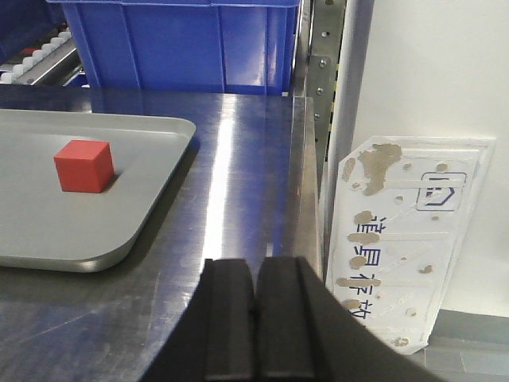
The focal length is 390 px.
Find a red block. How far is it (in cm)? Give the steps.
Pixel: (83, 163)
Edge pixels: (83, 140), (83, 191)
Apparent size = 191 - 140 = 51 px
Actual size: about 4.7 cm
Depth = focal length * actual size / apparent size = 390 * 4.7 / 51 = 35.9 cm
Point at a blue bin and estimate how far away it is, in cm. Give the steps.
Pixel: (188, 45)
Edge pixels: (77, 47), (293, 47)
Apparent size = 293 - 77 = 216 px
Actual size: about 31.7 cm
Depth = focal length * actual size / apparent size = 390 * 31.7 / 216 = 57.2 cm
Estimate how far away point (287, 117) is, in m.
0.521
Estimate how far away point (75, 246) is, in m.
0.292
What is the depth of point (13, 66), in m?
0.745
